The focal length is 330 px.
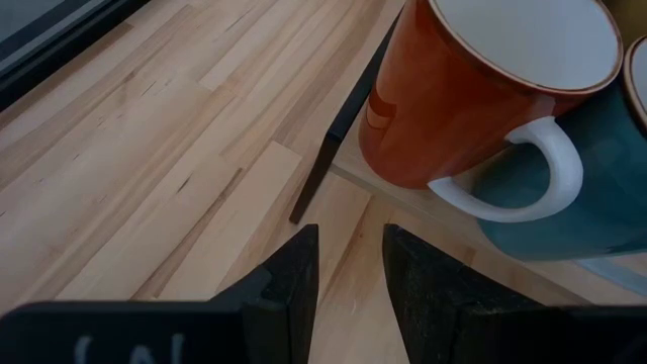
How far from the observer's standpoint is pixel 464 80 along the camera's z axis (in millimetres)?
125

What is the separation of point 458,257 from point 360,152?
22.1 cm

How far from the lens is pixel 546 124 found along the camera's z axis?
0.432 feet

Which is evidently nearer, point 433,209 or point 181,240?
point 433,209

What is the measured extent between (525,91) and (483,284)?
0.09 metres

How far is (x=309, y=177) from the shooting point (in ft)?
0.82

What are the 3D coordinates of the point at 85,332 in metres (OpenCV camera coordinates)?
(-0.026, 0.016, 0.035)

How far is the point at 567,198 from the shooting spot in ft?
0.43

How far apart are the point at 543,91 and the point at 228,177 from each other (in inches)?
11.85

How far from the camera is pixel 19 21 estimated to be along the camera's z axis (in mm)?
365

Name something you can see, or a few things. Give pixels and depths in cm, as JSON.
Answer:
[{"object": "teal mug", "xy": [596, 192], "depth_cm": 14.1}, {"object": "orange-red mug", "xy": [475, 91], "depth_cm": 12.6}]

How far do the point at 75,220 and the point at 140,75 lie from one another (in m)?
0.18

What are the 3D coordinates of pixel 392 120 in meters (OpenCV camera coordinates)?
(0.035, -0.034, 0.172)

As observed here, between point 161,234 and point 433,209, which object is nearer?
point 433,209

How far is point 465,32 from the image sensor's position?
119 mm

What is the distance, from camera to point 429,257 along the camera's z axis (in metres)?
0.08

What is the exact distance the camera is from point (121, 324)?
3.6cm

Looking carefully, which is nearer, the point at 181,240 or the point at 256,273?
the point at 256,273
